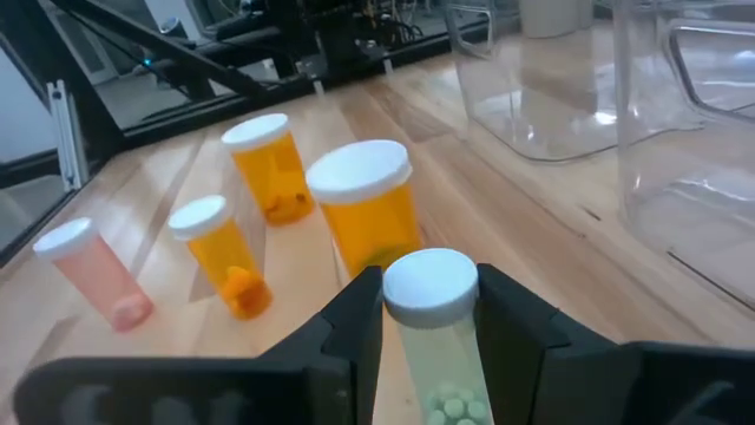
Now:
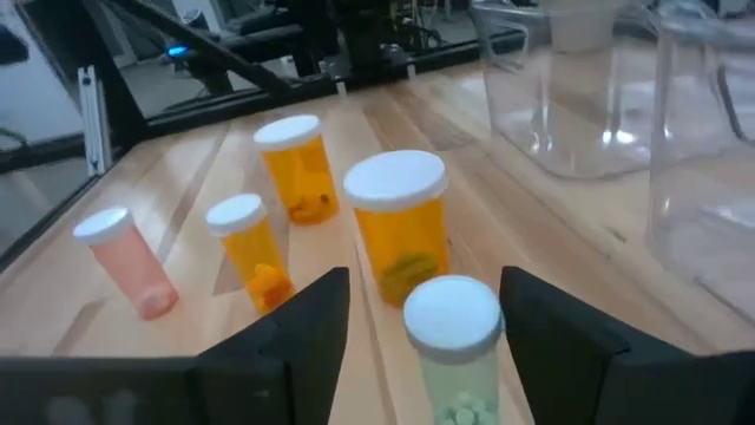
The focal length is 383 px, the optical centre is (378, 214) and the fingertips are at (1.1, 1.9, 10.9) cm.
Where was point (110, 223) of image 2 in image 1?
[72, 235]
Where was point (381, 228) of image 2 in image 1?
[348, 220]
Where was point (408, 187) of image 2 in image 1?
[372, 175]
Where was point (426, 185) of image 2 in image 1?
[390, 172]
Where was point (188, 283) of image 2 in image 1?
[163, 292]
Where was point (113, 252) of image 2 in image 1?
[79, 264]
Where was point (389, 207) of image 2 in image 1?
[354, 197]
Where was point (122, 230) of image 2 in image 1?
[86, 242]
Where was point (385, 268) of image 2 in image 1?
[357, 262]
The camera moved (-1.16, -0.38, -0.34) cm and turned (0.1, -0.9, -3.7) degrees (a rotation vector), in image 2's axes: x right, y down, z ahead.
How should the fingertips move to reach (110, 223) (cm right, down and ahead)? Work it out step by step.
In image 1: (72, 235)
Lens distortion: small
With the camera's turn undone = (72, 235) rotated by (-0.1, 0.9, 3.7) degrees = (81, 216)
Disparity in x = 81 - 110 = -29 px
Pixels from centre = 81 - 378 = -297 px
Depth = (focal length × move right - pixels from centre × move ahead) / disparity = (383 × (-1.16) - (-297) × (-0.34)) / (-29) = (-444.28 - 100.98) / (-29) = -545.26 / (-29) = 18.8 cm
Right of the camera ≈ -13.3 cm
Down from the camera ≈ 0.5 cm
Offset = (right, down, depth) - fingertips = (-13.3, 0.5, 18.8) - (1.1, 1.9, 10.9) = (-14.4, -1.4, 7.9) cm
Between the fingers? no
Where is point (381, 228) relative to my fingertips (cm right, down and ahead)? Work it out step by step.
In image 1: (348, 220)
Lens distortion: small
With the camera's turn undone = (348, 220) rotated by (-0.1, 0.9, 3.7) degrees = (354, 219)
Disparity in x = 354 - 381 = -27 px
Pixels from centre = 354 - 378 = -24 px
Depth = (focal length × move right - pixels from centre × move ahead) / disparity = (383 × (-1.16) - (-24) × (-0.34)) / (-27) = (-444.28 - 8.16) / (-27) = -452.44 / (-27) = 16.8 cm
Right of the camera = (x - centre x) × depth / focal length = (381 - 378) × 16.8 / 383 = 0.1 cm
Down from the camera = (y - centre y) × depth / focal length = (228 - 214) × 16.8 / 383 = 0.6 cm
Offset = (right, down, depth) - fingertips = (0.1, 0.6, 16.8) - (1.1, 1.9, 10.9) = (-1.0, -1.3, 5.9) cm
Between the fingers? no
